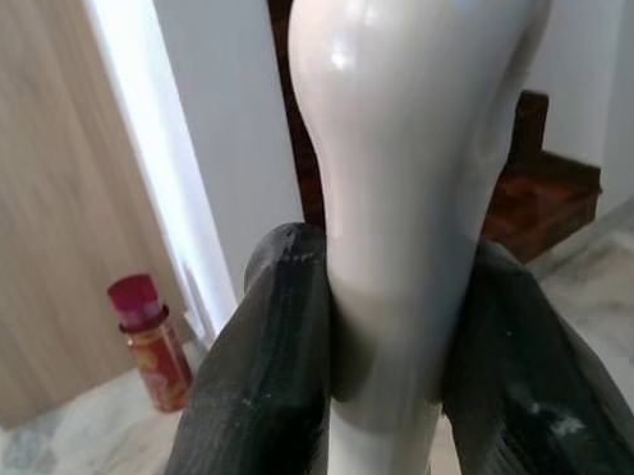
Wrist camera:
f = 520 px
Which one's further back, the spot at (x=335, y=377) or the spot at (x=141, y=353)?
spot at (x=141, y=353)
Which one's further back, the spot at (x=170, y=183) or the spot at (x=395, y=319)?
spot at (x=170, y=183)
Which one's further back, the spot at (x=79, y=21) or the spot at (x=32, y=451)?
spot at (x=32, y=451)
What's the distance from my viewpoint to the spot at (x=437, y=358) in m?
0.076
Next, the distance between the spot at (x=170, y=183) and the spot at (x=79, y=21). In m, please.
0.347
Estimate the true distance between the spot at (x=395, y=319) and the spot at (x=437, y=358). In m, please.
0.011
